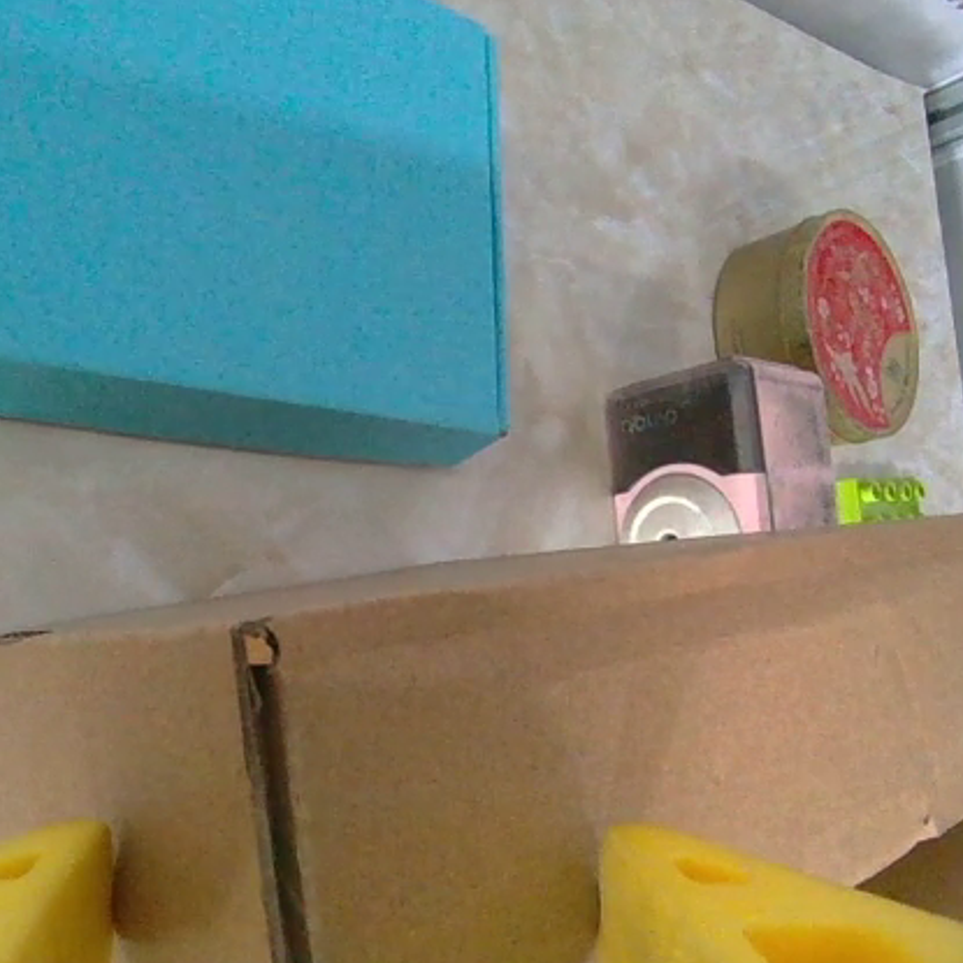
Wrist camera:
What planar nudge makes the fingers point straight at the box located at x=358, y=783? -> right: 0.0 inches and up: 0.8 inches
